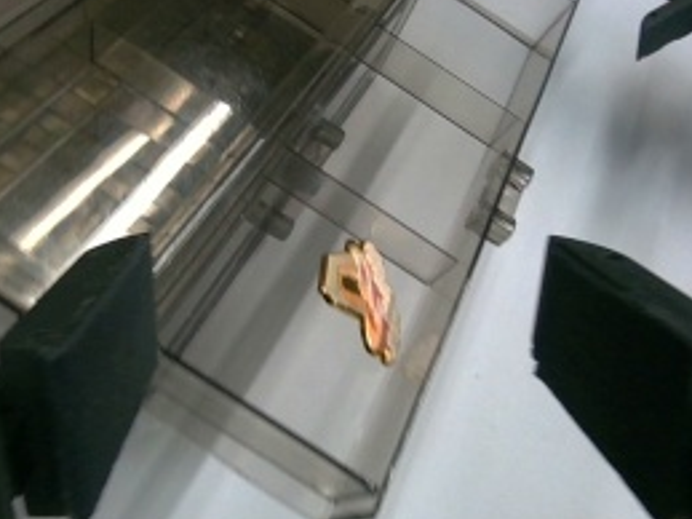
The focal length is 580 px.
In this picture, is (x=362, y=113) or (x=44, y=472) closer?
(x=44, y=472)

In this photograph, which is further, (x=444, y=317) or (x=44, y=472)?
(x=444, y=317)

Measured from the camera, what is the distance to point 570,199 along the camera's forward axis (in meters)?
0.339

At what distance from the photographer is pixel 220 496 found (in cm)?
20.5

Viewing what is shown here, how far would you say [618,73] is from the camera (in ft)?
1.357

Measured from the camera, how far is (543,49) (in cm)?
24.4

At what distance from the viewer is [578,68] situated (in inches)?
15.75

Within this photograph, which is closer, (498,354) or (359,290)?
(359,290)

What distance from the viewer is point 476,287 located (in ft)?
0.945

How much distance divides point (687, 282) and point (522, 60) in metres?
0.169

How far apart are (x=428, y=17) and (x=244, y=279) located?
0.493 feet

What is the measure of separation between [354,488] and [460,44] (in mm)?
219

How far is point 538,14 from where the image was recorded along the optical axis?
0.253 metres

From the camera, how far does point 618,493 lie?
0.264 metres

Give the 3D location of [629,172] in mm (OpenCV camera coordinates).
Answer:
(173, -54, 368)

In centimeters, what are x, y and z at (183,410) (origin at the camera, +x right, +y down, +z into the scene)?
(-3.9, 3.6, 13.8)

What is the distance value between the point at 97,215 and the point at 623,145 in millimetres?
319

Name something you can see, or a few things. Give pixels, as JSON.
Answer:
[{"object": "box", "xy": [132, 116]}]
